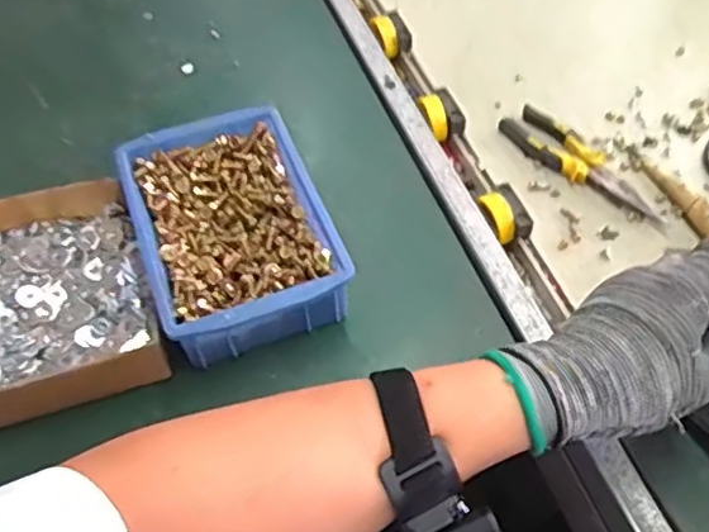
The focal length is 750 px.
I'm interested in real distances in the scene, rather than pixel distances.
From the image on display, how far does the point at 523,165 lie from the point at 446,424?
1.479 feet

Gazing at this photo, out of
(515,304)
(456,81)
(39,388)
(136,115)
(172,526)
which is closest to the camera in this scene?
(172,526)

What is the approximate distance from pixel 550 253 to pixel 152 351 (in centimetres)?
36.9

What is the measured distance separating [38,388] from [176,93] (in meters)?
0.351

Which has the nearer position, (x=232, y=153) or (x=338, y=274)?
(x=338, y=274)

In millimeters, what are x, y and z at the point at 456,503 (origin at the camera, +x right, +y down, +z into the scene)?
(52, 122, 381)

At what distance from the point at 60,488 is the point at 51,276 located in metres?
0.291

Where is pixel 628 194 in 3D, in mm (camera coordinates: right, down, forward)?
(264, -69, 710)

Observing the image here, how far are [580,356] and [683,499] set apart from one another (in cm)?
15.4

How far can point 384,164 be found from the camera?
30.68 inches

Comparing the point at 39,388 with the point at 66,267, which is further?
the point at 66,267

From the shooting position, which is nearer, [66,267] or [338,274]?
[338,274]

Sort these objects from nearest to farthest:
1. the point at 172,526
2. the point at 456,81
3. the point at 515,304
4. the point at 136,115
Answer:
the point at 172,526
the point at 515,304
the point at 136,115
the point at 456,81

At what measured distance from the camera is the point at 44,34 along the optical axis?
82.4 cm

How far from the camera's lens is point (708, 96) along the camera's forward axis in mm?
807

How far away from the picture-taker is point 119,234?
599mm

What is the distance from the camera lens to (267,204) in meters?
0.590

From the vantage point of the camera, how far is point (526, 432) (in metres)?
0.381

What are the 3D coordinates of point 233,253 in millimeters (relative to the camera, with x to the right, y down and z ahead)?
(-91, -9, 565)

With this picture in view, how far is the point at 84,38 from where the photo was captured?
0.815 meters

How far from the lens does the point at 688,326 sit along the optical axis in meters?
0.384

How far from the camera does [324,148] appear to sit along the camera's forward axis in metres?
0.745

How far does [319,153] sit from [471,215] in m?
0.181
